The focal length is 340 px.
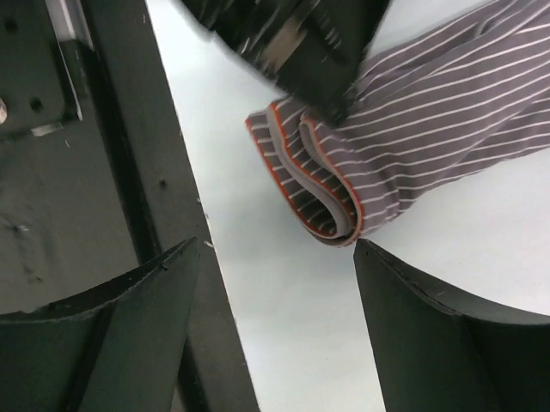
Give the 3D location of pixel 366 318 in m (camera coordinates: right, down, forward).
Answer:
(0.037, 0.043, 0.129)

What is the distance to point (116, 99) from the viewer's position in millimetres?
201

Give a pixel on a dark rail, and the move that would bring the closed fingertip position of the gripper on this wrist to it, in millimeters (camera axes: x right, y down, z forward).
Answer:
(129,215), offset (-82, -13, 44)

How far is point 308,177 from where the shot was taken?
18.1 cm

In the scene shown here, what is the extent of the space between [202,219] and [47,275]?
9.4 cm

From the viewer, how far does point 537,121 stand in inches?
7.48

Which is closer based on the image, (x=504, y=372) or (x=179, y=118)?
(x=504, y=372)

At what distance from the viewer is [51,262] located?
0.630 ft

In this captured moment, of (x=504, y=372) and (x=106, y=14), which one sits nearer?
(x=504, y=372)

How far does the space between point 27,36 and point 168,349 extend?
0.18 m

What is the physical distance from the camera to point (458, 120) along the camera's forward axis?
184 millimetres

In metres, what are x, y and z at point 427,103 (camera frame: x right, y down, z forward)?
(0.087, -0.059, 0.185)

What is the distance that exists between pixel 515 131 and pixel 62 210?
0.874 feet

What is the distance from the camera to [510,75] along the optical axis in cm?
18.4

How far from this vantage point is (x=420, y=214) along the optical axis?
20.0 cm

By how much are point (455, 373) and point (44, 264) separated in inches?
8.29

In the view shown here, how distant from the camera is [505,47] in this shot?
0.18m
